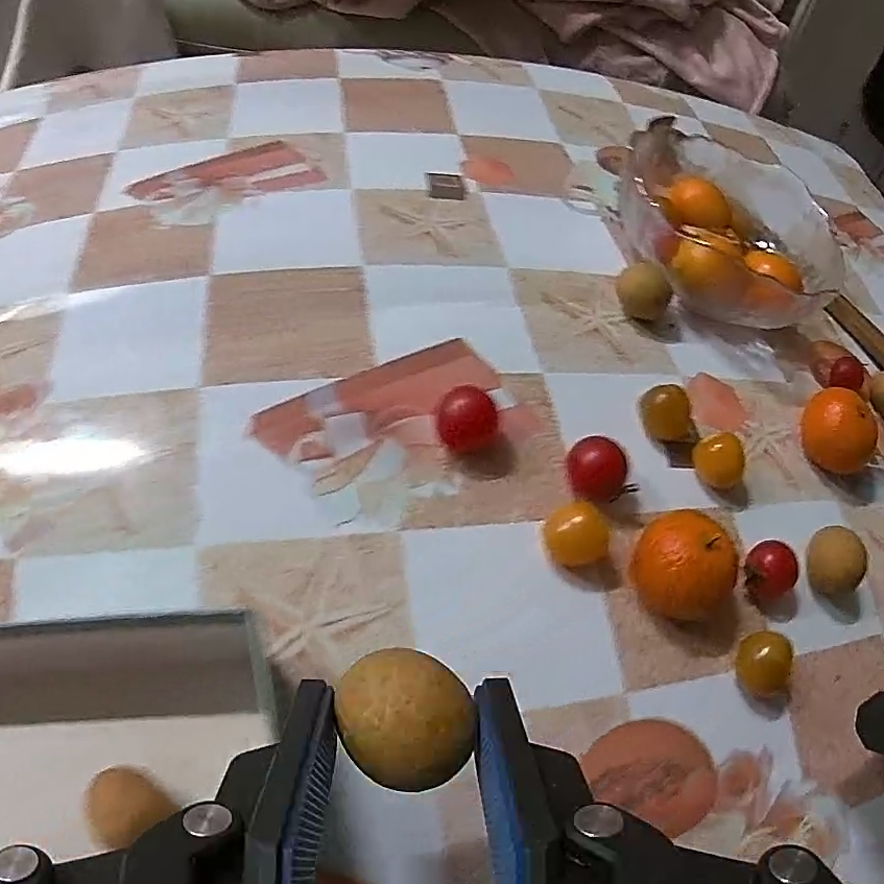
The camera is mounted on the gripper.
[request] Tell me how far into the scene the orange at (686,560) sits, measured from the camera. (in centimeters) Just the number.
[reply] 18.6
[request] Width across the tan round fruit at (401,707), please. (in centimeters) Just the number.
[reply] 2.6
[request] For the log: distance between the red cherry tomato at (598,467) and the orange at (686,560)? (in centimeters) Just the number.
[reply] 4.4
